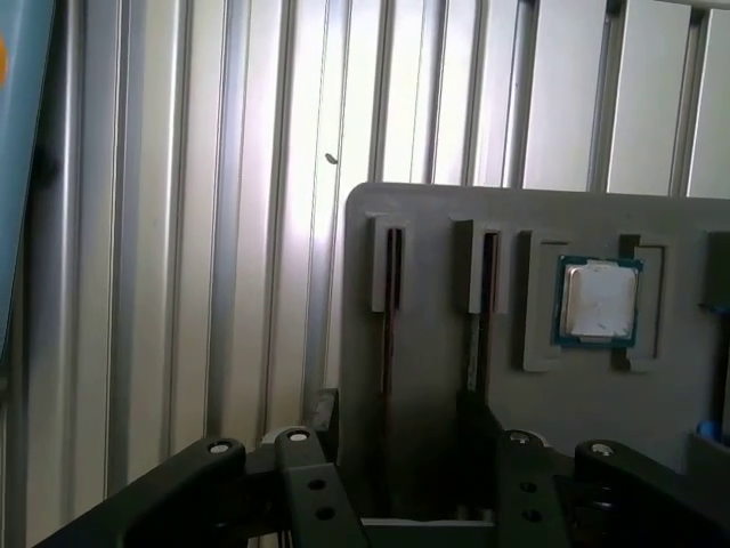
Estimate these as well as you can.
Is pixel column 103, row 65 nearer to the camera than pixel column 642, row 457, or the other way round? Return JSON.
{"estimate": "pixel column 642, row 457"}

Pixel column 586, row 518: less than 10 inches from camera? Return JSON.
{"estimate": true}

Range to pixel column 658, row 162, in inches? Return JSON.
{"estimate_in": 7.9}

